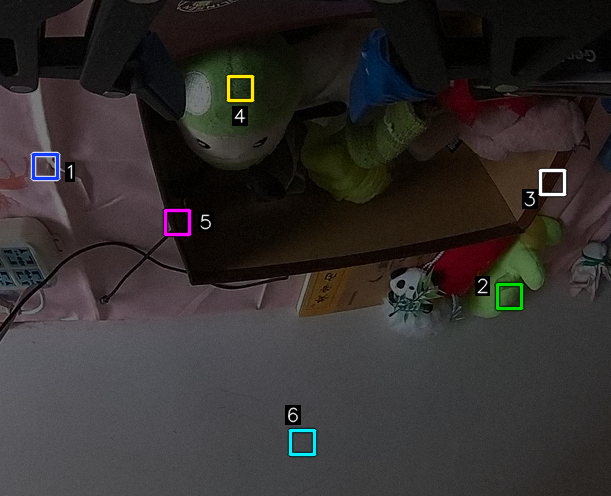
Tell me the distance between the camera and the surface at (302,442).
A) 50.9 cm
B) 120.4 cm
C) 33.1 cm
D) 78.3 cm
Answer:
A
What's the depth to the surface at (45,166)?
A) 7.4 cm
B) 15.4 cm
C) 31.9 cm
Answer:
C
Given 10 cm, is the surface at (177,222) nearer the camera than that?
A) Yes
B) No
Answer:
B
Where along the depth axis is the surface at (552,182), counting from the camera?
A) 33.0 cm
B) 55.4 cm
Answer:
A
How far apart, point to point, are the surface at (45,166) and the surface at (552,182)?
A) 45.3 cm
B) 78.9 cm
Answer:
A
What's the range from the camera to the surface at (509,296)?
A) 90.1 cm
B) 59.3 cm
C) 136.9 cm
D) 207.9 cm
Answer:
B
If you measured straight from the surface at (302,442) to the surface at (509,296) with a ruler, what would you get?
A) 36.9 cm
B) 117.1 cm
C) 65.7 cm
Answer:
A
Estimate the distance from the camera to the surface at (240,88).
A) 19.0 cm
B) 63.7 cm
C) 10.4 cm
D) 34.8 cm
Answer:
A
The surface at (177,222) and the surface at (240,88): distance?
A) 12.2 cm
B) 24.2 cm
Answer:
A
